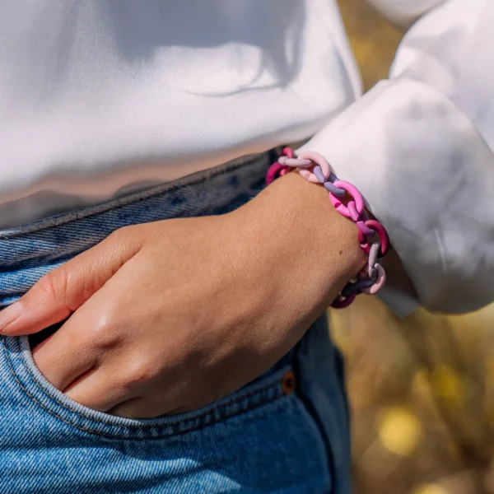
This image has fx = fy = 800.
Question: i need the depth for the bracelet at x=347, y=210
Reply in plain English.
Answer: Close to 13.1 inches.

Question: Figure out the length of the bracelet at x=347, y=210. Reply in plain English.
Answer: Roughly 2.8 inches.

